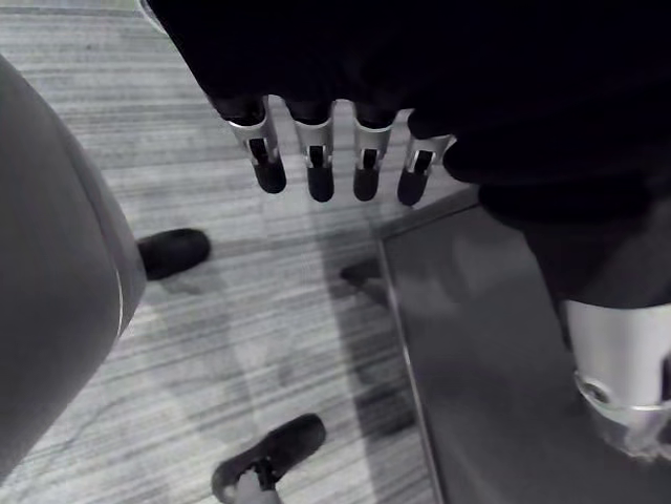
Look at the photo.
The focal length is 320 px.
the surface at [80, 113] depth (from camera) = 54.7 centimetres.
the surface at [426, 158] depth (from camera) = 13.2 centimetres.
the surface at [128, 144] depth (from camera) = 56.6 centimetres.
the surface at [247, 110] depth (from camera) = 10.6 centimetres.
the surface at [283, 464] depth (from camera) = 55.4 centimetres.
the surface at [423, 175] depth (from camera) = 14.6 centimetres.
